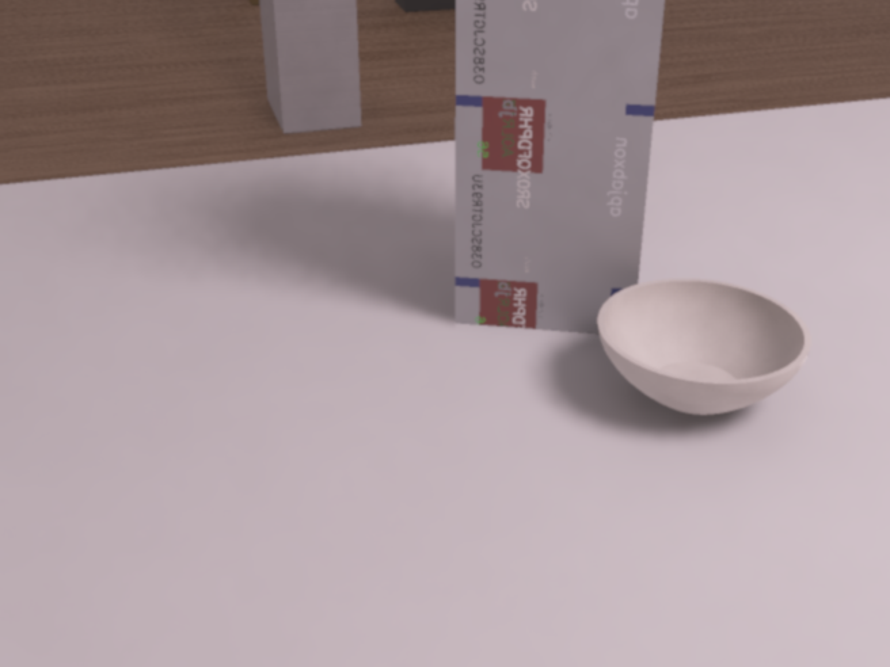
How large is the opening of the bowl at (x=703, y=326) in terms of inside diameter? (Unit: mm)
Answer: 99 mm
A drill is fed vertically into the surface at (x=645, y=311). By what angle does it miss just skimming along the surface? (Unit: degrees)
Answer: 31 deg
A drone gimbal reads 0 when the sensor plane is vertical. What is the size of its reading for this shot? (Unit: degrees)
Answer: 30 deg
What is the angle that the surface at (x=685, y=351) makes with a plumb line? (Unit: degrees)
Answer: 51 deg
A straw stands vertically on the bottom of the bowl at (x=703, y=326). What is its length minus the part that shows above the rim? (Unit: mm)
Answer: 35 mm
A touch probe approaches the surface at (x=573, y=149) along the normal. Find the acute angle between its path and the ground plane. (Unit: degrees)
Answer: 0 deg
